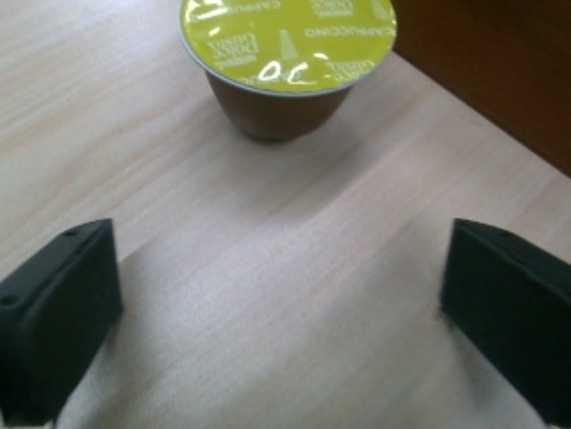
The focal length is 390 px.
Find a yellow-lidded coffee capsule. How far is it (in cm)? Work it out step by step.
Location: (295, 49)
Edges: (188, 48), (391, 48)
Span in pixels = 391 - 188 = 203 px
Real span: about 4.8 cm
Depth = focal length * real span / span in pixels = 390 * 4.8 / 203 = 9.2 cm
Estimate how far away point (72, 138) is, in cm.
12.7
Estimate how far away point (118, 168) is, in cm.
12.3
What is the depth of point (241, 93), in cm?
9.2
